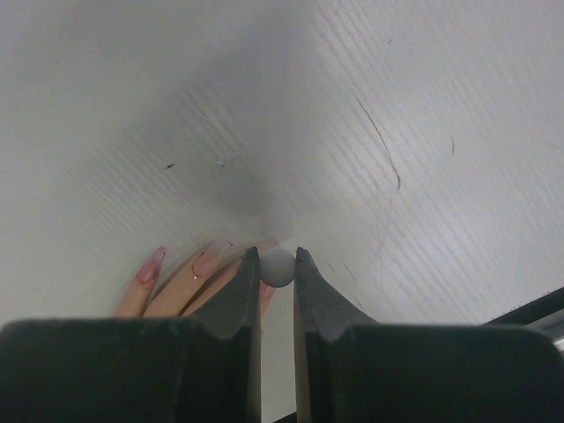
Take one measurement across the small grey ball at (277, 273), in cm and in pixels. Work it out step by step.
Actual size ≈ 1.5 cm
Opposite edges: (277, 248), (277, 287)
Size in the image = 287 - 248 = 39 px
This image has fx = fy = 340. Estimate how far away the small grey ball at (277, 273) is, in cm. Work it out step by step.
Depth = focal length · actual size / size in the image = 340 · 1.5 / 39 = 13.1 cm
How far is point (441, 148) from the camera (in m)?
0.15
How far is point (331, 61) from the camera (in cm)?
13.8
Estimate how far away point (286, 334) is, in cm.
20.5
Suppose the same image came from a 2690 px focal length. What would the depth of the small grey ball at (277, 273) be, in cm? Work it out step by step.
Depth = focal length · actual size / size in the image = 2690 · 1.5 / 39 = 103.5 cm
